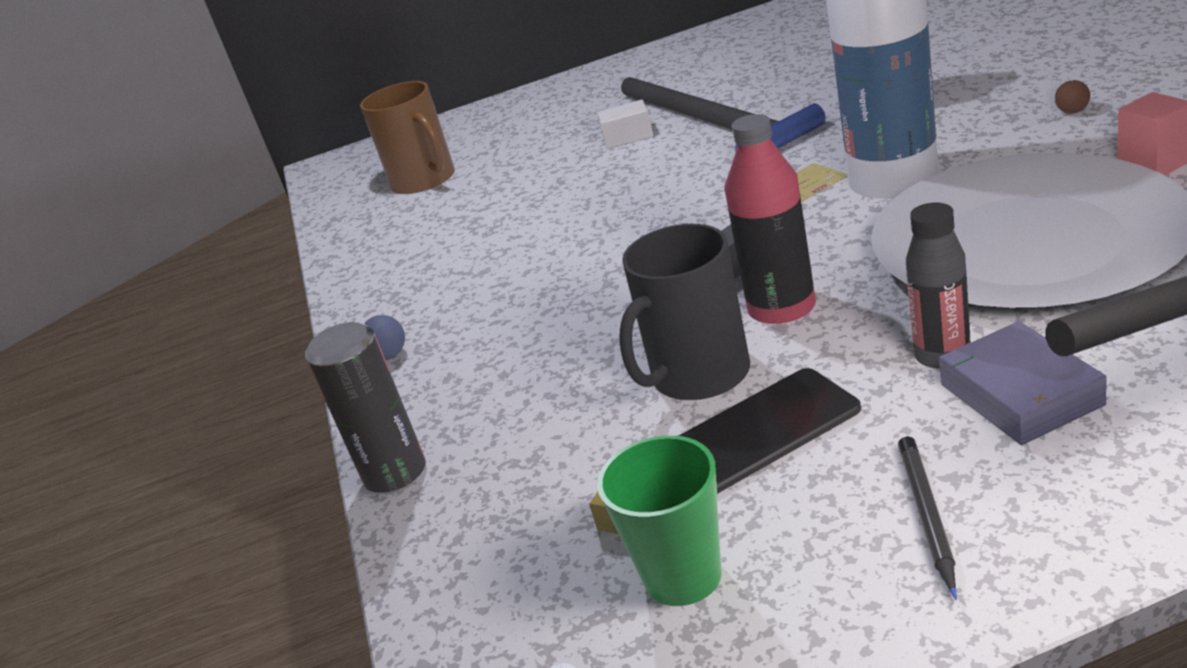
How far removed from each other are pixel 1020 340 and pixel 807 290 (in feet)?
0.62

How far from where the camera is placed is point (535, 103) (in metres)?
1.52

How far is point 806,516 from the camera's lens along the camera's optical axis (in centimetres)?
74.2

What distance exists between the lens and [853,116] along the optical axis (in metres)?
1.04

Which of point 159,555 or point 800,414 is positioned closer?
point 800,414

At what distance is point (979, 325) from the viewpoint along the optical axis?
872mm

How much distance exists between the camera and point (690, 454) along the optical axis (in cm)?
69.8

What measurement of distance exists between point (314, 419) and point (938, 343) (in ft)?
6.68

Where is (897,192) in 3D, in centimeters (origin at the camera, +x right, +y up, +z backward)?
(29.4, 13.7, -106.8)

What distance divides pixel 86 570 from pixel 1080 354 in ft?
7.08

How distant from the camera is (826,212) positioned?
3.539 feet

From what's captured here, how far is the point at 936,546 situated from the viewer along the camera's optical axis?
677 millimetres

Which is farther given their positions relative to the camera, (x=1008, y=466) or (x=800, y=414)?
(x=800, y=414)

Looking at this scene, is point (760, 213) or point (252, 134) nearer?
point (760, 213)

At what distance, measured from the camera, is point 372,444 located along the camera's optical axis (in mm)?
837

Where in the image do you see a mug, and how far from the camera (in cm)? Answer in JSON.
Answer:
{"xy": [684, 313], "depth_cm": 83.2}

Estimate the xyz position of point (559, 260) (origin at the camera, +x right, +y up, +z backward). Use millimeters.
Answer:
(-35, 75, -1126)

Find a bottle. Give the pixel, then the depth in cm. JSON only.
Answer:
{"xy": [937, 284], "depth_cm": 79.8}

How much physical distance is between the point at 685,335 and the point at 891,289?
21.2 centimetres
